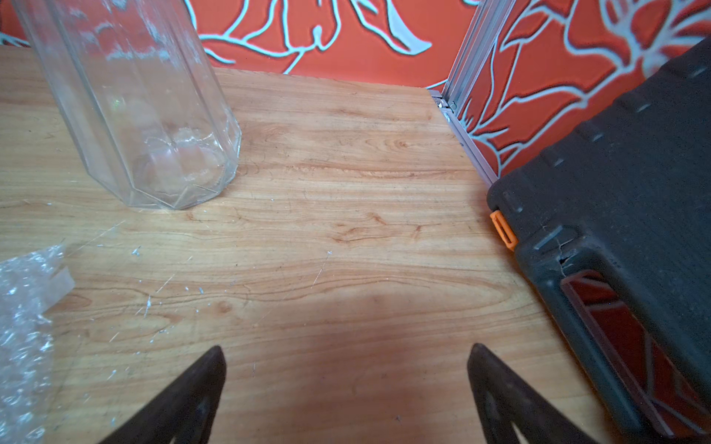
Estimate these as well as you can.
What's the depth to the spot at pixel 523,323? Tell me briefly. The spot at pixel 523,323 lies at roughly 19.2 centimetres from the camera.
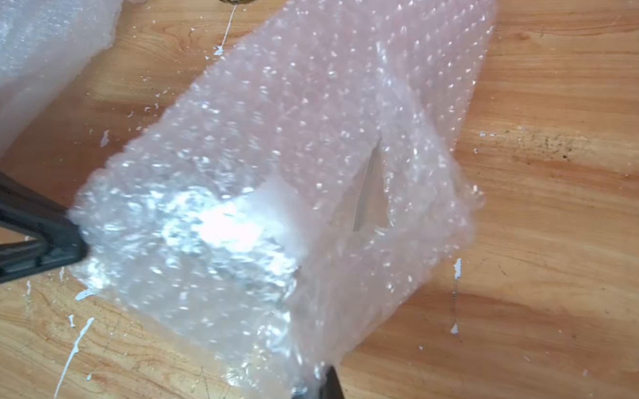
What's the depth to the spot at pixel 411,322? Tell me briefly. The spot at pixel 411,322 lies at roughly 19.1 centimetres from the camera.
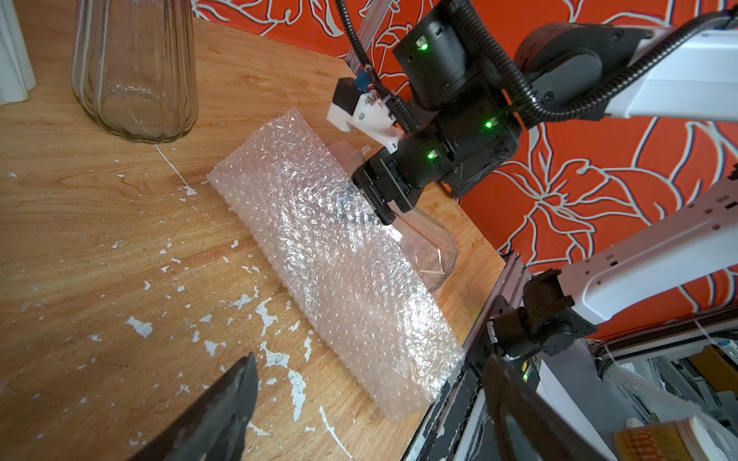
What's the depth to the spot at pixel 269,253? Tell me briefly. The spot at pixel 269,253 lies at roughly 26.7 centimetres from the camera.
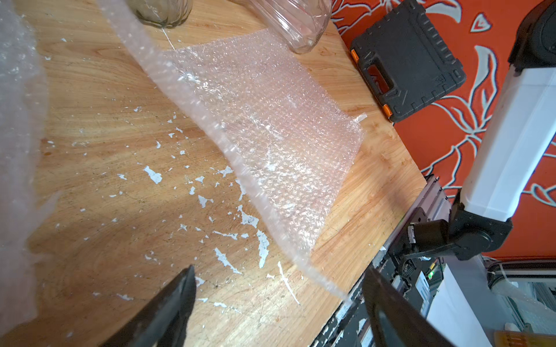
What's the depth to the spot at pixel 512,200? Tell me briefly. The spot at pixel 512,200 lies at roughly 26.8 centimetres from the camera.
